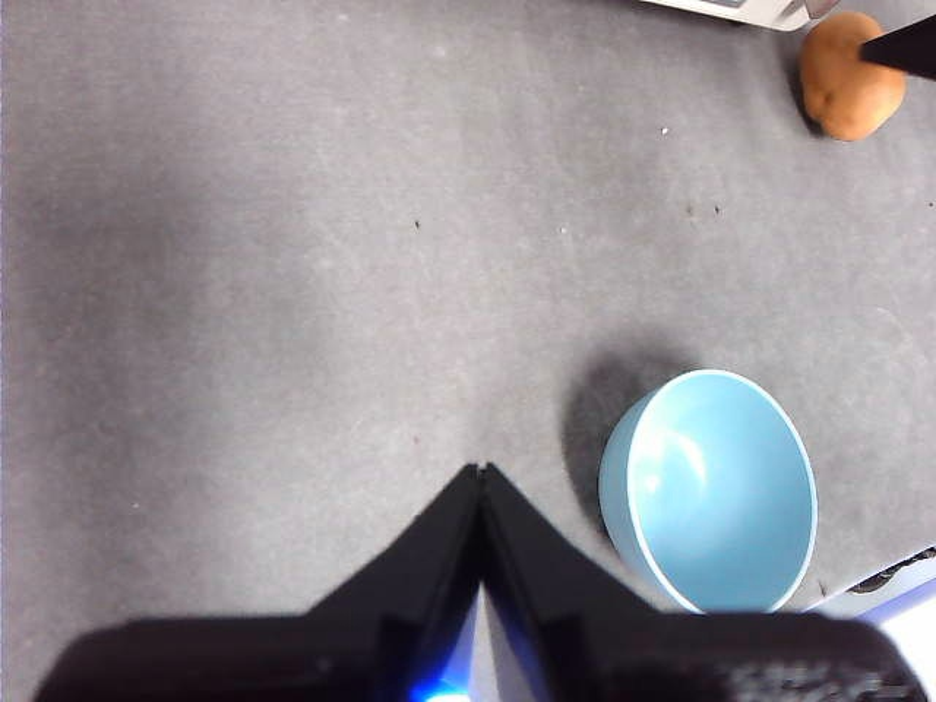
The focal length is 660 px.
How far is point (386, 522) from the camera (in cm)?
30.1
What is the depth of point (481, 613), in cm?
30.5
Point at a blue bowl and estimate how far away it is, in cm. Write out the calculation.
Pixel: (707, 489)
Edge pixels: (600, 490), (815, 490)
Size in the image = 815 - 600 = 215 px
Actual size ≈ 11.4 cm
Distance from the camera = focal length × actual size / size in the image = 660 × 11.4 / 215 = 35.0 cm
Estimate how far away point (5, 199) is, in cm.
26.3
